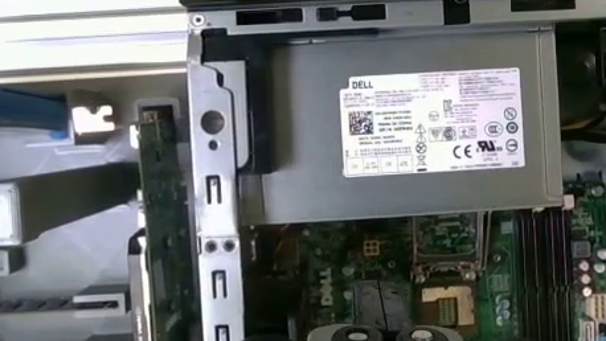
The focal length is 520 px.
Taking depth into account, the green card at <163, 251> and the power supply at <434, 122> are 190 millimetres apart.
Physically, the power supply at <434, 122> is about 121 millimetres in length.
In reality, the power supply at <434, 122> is 76 millimetres wide.
